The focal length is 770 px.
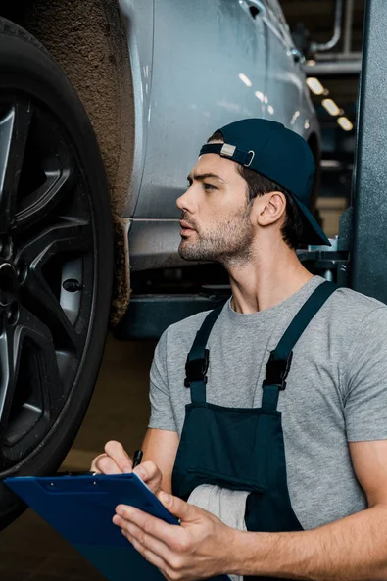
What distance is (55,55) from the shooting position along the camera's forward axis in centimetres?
181

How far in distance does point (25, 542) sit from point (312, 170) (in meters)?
1.70

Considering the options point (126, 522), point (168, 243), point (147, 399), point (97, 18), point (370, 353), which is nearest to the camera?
point (126, 522)

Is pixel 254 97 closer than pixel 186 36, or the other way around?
pixel 186 36

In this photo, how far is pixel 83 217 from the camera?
1.70m

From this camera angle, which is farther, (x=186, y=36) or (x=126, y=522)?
(x=186, y=36)

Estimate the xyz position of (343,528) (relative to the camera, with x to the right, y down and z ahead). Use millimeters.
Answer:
(253, 402, 1299)

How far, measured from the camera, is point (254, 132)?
167cm

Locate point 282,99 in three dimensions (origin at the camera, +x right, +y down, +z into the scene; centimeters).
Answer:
(38, -80, 324)

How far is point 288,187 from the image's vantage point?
5.46ft

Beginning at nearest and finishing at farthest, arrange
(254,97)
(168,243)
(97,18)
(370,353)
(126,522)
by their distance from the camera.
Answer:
(126,522) → (370,353) → (97,18) → (168,243) → (254,97)

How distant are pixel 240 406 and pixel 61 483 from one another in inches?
18.9

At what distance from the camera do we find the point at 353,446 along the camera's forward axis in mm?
1411

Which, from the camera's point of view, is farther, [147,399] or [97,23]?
[147,399]

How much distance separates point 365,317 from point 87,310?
627mm

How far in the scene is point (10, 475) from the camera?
1446 mm

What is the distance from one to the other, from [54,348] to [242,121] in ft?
2.11

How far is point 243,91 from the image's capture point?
8.22 ft

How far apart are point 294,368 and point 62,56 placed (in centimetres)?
92

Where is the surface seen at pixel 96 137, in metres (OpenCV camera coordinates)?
(-0.22, -0.35, 1.75)

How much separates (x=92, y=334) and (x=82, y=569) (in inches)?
44.3

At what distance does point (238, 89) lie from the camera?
245 centimetres

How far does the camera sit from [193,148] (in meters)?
2.12
